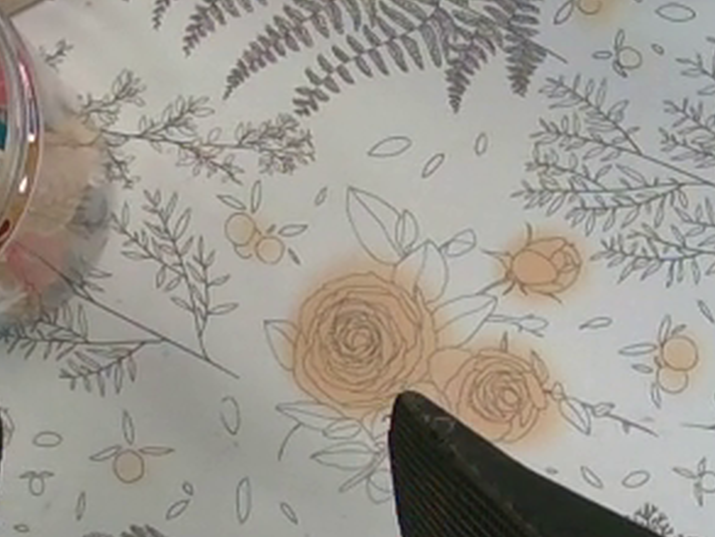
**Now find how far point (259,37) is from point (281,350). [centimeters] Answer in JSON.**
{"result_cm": 9.3}

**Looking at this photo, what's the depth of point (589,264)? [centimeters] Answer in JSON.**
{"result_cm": 28.7}

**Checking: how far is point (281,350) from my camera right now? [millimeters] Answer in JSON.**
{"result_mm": 280}

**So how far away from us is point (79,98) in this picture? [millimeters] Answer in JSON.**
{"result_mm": 282}

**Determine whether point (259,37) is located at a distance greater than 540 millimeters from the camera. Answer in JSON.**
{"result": false}

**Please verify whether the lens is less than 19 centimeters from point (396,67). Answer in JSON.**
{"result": false}

